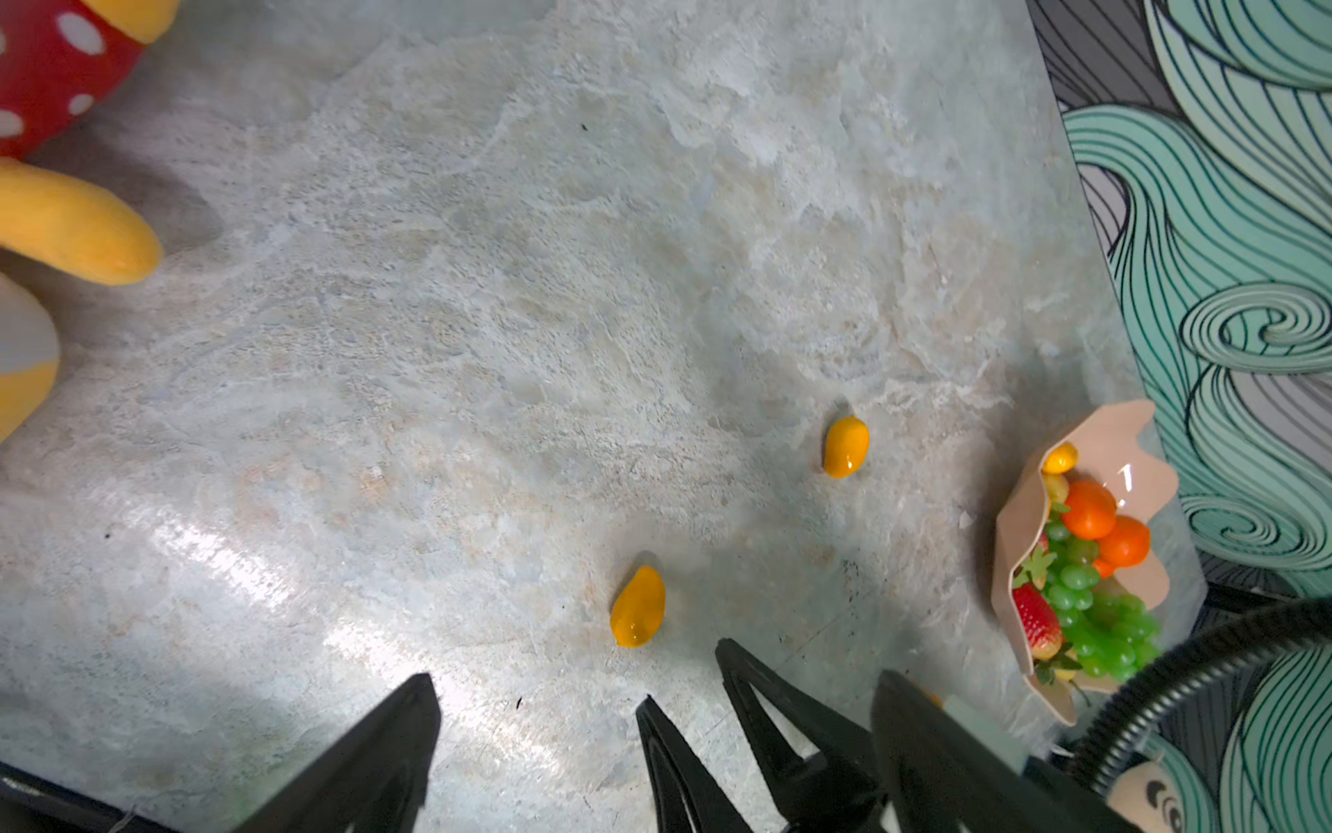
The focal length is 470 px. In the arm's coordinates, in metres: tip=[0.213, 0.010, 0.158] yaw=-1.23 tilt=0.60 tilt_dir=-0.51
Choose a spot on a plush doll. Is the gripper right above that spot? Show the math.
Plush doll: at (118, 250)
Going straight down, the gripper lands at: (514, 509)
Offset right in the picture ≈ -0.119 m
Offset up in the picture ≈ 0.097 m
Picture right, in the arm's axes = (cos(yaw), sin(yaw)) = (cos(-1.23), sin(-1.23)) = (0.334, -0.942)
Picture up, in the arm's axes = (-sin(yaw), cos(yaw)) = (0.942, 0.334)
Move = offset right × picture right + offset up × picture up = -0.119 × (0.334, -0.942) + 0.097 × (0.942, 0.334) = (0.052, 0.144) m
Goal = tip + move = (0.213, 0.010) + (0.052, 0.144) = (0.265, 0.154) m
Distance to move = √(0.052² + 0.144²) = 0.153 m
Lined up (within 0.02 m)? 0.153 ≥ 0.02, so no
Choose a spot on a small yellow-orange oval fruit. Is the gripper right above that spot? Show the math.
Small yellow-orange oval fruit: at (848, 435)
Going straight down, the gripper lands at: (514, 509)
Offset right in the picture ≈ 0.209 m
Offset up in the picture ≈ 0.026 m
Picture right, in the arm's axes = (cos(yaw), sin(yaw)) = (cos(-1.23), sin(-1.23)) = (0.334, -0.942)
Picture up, in the arm's axes = (-sin(yaw), cos(yaw)) = (0.942, 0.334)
Move = offset right × picture right + offset up × picture up = 0.209 × (0.334, -0.942) + 0.026 × (0.942, 0.334) = (0.094, -0.188) m
Goal = tip + move = (0.213, 0.010) + (0.094, -0.188) = (0.307, -0.178) m
Distance to move = √(0.094² + (-0.188)²) = 0.210 m
Lined up (within 0.02 m)? 0.210 ≥ 0.02, so no
